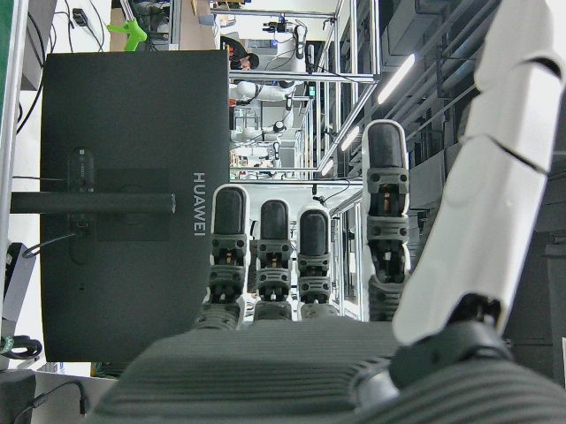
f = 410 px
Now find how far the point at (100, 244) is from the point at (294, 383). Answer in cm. 64.6 centimetres
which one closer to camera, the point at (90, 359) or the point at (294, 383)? the point at (294, 383)
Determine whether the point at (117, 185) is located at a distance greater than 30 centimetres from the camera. yes
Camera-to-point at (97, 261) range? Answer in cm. 67.8 centimetres
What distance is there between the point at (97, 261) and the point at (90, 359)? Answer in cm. 16.4 centimetres
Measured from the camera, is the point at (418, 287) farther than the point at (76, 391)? no
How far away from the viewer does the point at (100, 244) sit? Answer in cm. 67.8 centimetres
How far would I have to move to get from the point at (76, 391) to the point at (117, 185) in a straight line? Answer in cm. 39.5 centimetres
